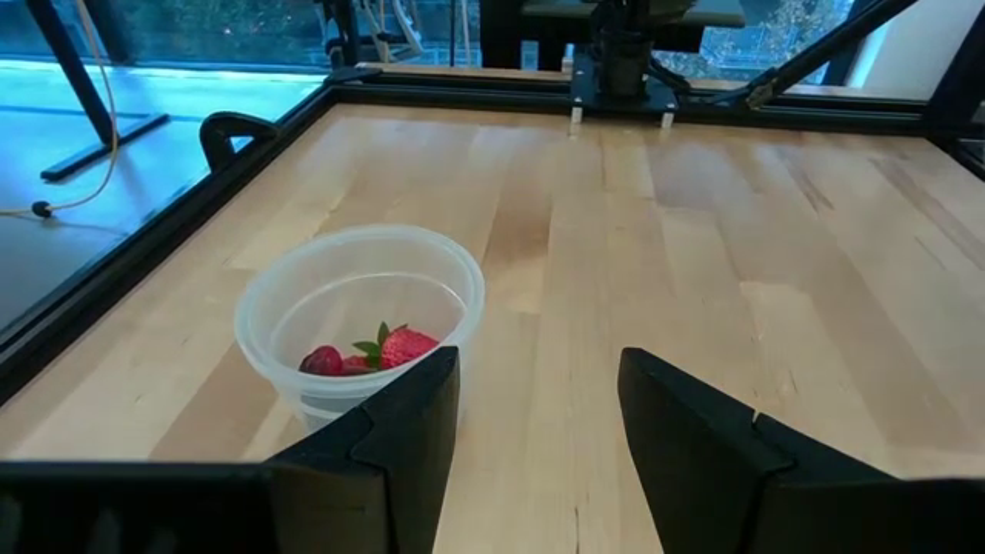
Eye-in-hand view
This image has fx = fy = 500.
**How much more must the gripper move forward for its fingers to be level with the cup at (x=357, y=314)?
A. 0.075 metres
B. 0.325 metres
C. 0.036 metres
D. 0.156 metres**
D

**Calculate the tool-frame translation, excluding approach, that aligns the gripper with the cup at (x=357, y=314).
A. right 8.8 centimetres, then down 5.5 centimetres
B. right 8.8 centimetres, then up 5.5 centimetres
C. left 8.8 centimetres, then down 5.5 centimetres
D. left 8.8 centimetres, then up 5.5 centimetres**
C

